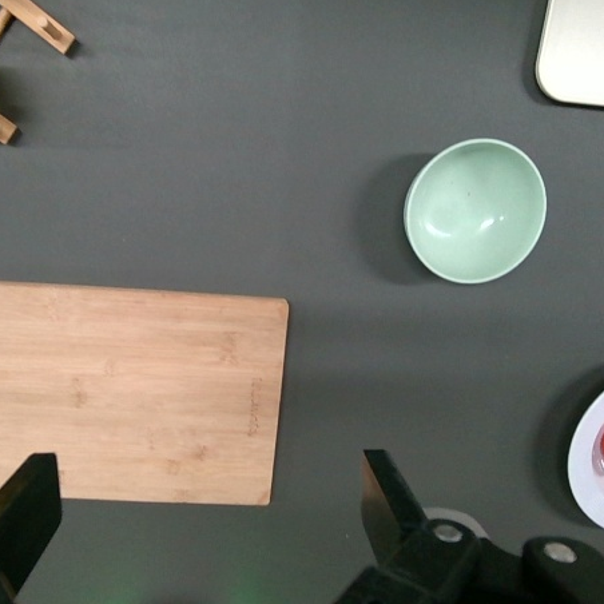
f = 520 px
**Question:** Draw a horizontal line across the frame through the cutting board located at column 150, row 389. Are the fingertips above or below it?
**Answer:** Below

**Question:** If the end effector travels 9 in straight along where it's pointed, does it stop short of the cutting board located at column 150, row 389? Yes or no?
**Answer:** Yes

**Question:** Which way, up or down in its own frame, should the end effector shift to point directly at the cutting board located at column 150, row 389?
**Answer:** Down

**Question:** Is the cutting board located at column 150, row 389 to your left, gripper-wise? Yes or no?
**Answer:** Yes

